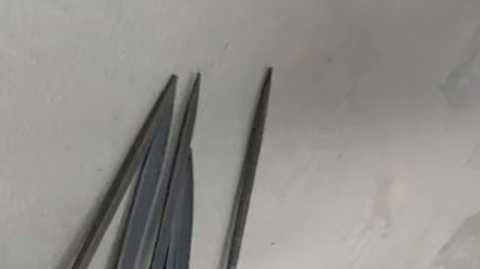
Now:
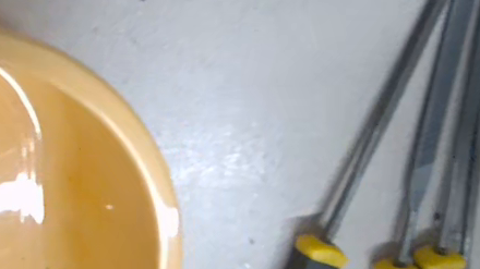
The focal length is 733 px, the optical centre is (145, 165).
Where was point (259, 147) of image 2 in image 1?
out of view
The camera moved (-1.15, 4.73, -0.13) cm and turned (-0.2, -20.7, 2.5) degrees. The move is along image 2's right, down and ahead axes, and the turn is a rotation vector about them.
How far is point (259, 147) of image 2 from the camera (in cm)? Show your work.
Same point in image 1: out of view, so can't triangulate
Estimated depth ~ 23.3 cm
